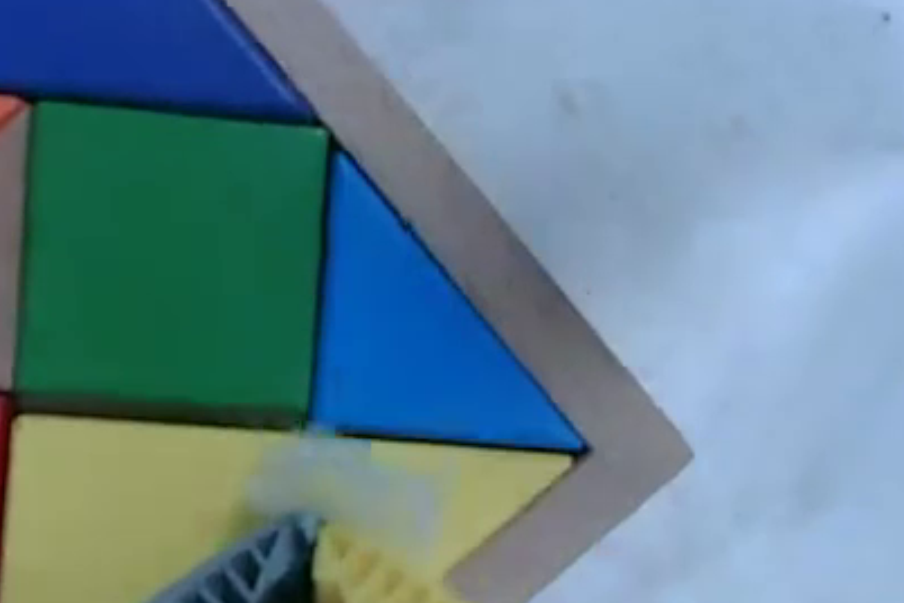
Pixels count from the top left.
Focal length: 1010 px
* **the green square real width:** 1.4 inches
* **estimated depth of the yellow triangle @ (118, 507):** 5.0 inches
